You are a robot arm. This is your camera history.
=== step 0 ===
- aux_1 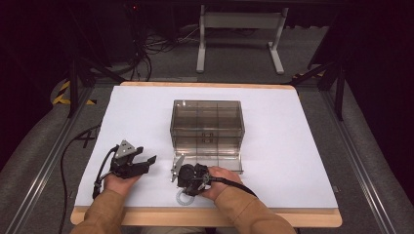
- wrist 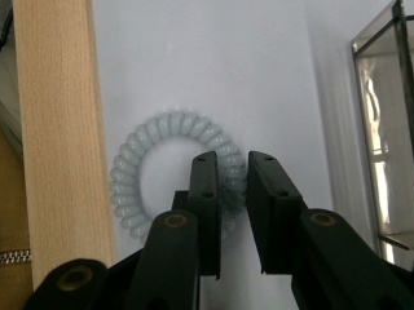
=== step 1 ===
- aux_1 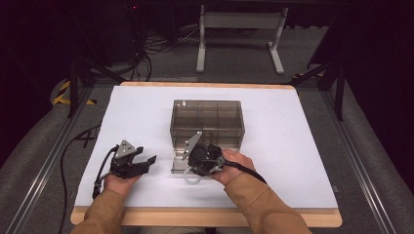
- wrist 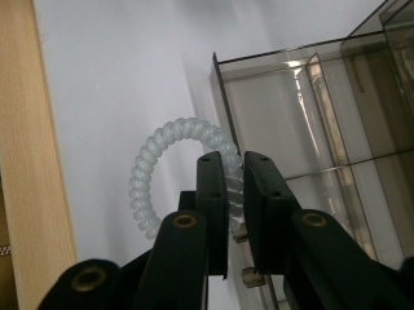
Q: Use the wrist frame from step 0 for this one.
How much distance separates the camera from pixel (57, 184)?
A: I'd say 13.3 centimetres.
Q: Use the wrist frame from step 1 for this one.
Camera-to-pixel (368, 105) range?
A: 19.2 centimetres, roughly.
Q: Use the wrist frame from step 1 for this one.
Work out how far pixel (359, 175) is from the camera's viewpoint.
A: Somewhere near 18.6 centimetres.
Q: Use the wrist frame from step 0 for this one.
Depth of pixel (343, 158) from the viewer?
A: It's about 11.1 centimetres away.
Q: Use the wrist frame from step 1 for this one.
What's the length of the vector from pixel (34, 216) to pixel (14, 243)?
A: Just about 2.0 centimetres.
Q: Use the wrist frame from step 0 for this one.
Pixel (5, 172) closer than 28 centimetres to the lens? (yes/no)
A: yes
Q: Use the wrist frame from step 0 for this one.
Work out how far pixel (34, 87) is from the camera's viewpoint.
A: Its depth is about 13.5 centimetres.
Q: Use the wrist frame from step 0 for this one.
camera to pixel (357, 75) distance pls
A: Roughly 11.3 centimetres from the viewpoint.
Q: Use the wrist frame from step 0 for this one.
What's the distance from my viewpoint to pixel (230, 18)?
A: Approximately 11.4 centimetres.
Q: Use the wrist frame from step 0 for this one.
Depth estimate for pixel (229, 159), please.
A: Estimated at 9.5 centimetres.
